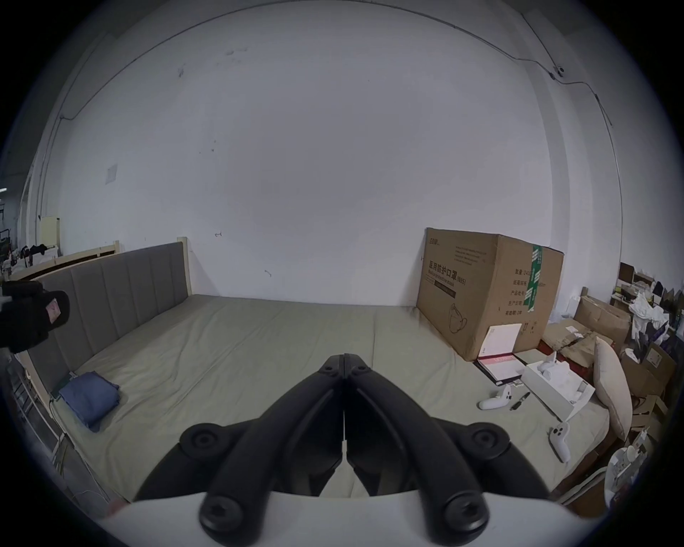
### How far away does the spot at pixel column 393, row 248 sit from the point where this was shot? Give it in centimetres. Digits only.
114.4

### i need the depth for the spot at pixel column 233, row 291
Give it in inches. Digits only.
45.1

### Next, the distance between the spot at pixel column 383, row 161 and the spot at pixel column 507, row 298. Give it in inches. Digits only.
36.5

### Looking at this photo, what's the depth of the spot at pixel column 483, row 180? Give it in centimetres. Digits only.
104.1

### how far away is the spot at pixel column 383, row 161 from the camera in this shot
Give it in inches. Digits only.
40.2

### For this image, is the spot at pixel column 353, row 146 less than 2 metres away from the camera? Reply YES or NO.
YES

